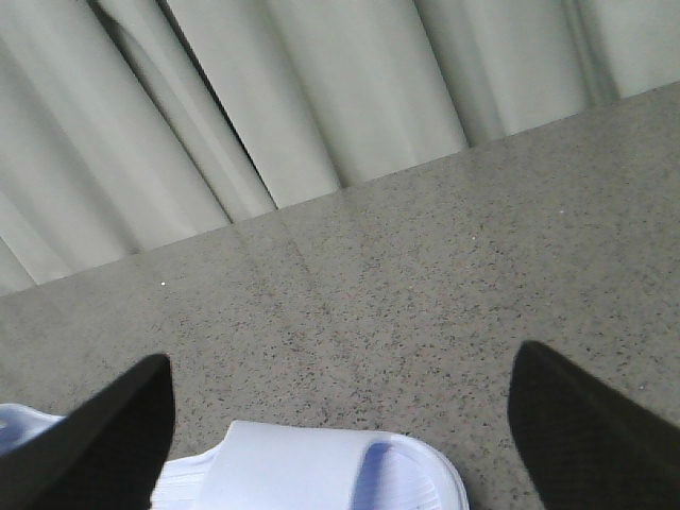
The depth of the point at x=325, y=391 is three hundred sixty-five millimetres.
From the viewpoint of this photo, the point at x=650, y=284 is three hundred thirty-two millimetres away.
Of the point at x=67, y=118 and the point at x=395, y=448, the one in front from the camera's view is the point at x=395, y=448.
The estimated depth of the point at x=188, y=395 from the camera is four hundred twenty-six millimetres.
